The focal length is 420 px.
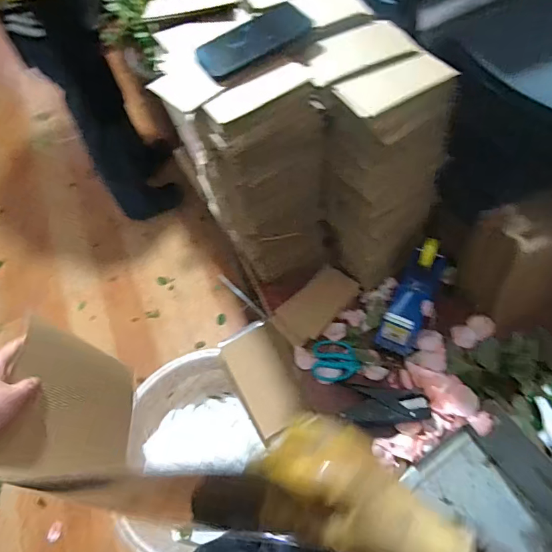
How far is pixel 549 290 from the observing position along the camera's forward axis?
0.705 meters

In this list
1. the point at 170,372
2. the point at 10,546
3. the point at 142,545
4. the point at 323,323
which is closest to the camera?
the point at 323,323

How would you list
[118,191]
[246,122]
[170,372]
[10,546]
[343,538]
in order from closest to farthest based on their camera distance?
[343,538]
[246,122]
[170,372]
[10,546]
[118,191]

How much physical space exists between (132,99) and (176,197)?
1.908 feet

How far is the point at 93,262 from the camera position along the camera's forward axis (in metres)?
2.154

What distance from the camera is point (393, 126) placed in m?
0.555

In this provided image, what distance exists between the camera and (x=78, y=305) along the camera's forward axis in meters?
2.038

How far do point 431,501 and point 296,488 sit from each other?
0.400 m

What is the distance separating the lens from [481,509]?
594mm

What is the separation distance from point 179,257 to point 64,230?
23.87 inches

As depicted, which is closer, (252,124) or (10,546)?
(252,124)

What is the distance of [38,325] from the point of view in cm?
57.7

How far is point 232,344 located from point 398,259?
1.297ft

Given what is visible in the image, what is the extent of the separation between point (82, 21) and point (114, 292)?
108.5 centimetres

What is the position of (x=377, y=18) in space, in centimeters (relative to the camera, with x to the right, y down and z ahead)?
(14.7, -37.5, 61.3)

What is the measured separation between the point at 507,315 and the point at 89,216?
1.976m

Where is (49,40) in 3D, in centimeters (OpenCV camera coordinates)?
(-76.8, -80.0, 146.4)

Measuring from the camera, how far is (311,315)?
0.788m

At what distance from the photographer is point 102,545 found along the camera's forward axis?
57.80 inches

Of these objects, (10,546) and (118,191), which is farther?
(118,191)

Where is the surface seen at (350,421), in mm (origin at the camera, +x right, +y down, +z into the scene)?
(121, 236, 687)

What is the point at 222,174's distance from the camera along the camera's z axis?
716mm

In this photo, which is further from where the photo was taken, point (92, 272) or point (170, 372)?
point (92, 272)
